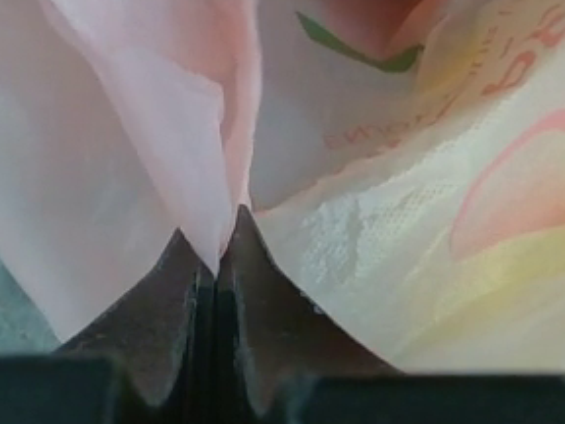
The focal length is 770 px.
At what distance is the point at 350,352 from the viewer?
85 mm

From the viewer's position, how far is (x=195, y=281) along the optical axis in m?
0.107

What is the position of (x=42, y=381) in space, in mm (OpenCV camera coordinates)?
(-11, 7, 34)

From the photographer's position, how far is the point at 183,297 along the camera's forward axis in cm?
10.0

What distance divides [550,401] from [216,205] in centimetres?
9.2

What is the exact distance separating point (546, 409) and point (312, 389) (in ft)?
0.033

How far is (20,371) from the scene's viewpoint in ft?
0.112

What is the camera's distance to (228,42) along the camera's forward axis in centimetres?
14.5

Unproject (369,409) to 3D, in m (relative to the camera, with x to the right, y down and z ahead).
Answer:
(0.004, 0.008, 0.034)

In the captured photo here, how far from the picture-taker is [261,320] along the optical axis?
9.3 centimetres

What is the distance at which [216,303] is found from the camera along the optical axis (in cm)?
10.0

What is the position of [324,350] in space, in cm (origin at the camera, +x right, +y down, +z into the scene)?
(0.4, 1.5, 8.5)

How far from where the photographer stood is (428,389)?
0.115ft

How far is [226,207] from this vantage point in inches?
4.90
